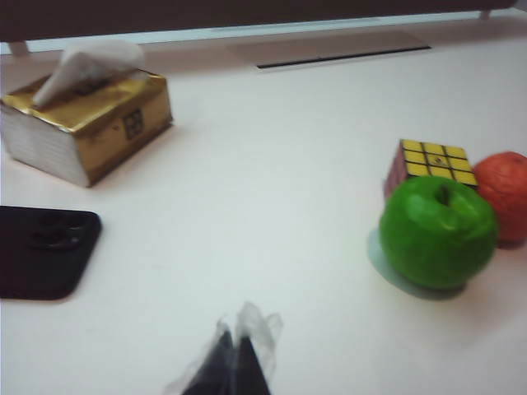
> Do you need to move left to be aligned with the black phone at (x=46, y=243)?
yes
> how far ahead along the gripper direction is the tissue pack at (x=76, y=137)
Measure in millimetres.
232
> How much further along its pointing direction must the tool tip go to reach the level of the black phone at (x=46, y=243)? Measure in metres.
0.162
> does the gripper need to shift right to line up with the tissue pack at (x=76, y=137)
no
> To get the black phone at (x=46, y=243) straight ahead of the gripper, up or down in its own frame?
down
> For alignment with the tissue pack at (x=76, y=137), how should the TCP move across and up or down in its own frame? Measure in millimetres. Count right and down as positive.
[-155, 28]
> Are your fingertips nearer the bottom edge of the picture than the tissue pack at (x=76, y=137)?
yes
